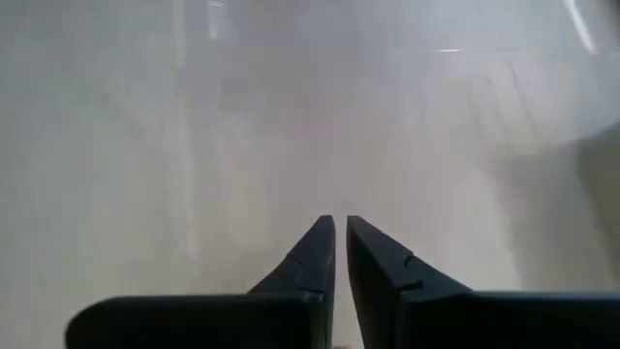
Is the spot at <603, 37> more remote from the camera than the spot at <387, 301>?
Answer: Yes
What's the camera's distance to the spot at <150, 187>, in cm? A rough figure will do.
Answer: 19 centimeters
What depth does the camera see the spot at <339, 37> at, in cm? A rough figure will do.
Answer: 25 centimeters
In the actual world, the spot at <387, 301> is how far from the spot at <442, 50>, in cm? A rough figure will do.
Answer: 25 centimeters
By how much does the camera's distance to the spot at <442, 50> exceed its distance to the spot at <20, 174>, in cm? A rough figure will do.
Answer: 8 centimeters
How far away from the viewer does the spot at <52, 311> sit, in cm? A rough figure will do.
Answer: 17 centimeters
